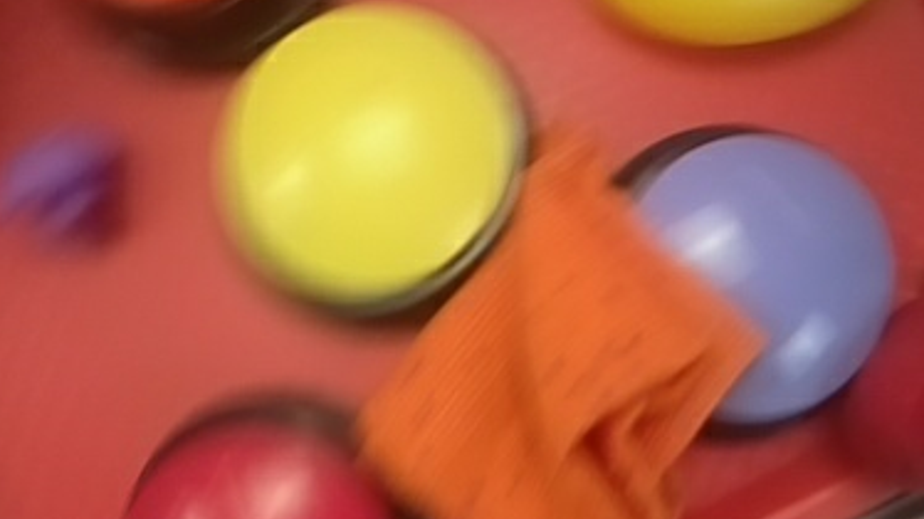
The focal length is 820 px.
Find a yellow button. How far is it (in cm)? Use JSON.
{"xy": [374, 134], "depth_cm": 20.2}
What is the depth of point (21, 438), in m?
0.234
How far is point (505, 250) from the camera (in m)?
0.211
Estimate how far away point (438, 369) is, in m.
0.216
